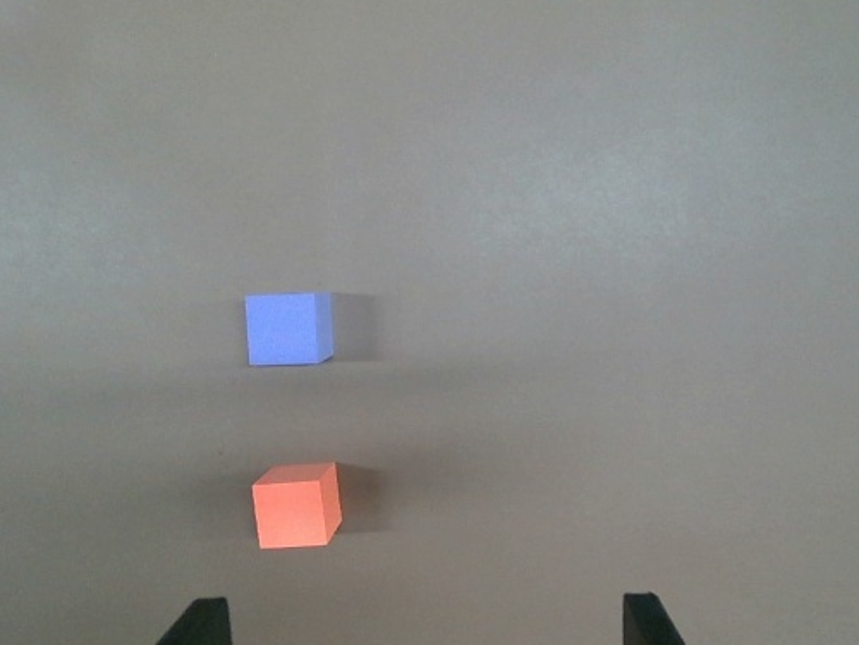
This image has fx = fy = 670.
[request] how far to the purple block at (287, 329) from gripper tips in each direction
In inches, please.
[reply] Left 6 inches / up 2 inches / forward 16 inches.
